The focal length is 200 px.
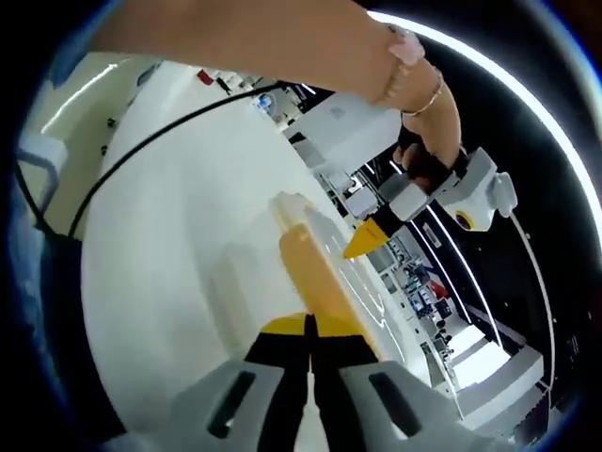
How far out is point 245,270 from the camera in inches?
6.88

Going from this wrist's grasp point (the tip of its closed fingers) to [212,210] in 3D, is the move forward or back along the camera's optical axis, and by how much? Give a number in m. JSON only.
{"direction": "forward", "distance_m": 0.056}

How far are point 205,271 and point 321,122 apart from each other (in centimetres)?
351.1

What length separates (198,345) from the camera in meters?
0.089

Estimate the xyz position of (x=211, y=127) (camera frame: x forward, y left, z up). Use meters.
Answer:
(0.306, 0.192, 0.191)

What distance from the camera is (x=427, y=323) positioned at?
3.082 metres

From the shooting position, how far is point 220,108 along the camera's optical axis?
0.438m

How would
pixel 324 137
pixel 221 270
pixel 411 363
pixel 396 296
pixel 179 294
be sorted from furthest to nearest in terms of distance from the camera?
pixel 324 137
pixel 396 296
pixel 411 363
pixel 221 270
pixel 179 294

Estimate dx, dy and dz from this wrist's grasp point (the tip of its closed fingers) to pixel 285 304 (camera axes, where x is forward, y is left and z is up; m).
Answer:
(0.066, 0.039, -0.024)

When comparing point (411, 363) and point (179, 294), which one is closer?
point (179, 294)

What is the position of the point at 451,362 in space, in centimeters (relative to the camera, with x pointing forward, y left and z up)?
(378.7, -421.1, -404.5)

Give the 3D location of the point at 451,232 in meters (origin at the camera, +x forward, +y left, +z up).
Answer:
(3.750, -3.220, -0.096)

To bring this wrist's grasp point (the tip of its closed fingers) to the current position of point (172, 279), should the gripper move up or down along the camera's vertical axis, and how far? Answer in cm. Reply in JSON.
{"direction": "up", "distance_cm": 2.2}

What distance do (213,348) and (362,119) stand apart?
3.383m

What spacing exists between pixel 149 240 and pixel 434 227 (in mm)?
5370

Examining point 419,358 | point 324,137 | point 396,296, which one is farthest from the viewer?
point 324,137

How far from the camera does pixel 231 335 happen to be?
0.376ft

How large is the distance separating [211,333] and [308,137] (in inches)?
134.96

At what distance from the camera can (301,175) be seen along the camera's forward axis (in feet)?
2.887

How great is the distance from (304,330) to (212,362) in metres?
0.064

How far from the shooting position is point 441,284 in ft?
13.987

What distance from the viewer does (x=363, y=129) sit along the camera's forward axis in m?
2.826

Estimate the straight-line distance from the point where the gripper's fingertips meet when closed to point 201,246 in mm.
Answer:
111

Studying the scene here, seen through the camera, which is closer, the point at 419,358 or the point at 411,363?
the point at 411,363

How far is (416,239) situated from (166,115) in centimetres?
529.5

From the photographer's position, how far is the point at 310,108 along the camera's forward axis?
3314 millimetres

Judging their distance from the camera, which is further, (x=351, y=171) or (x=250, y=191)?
(x=351, y=171)
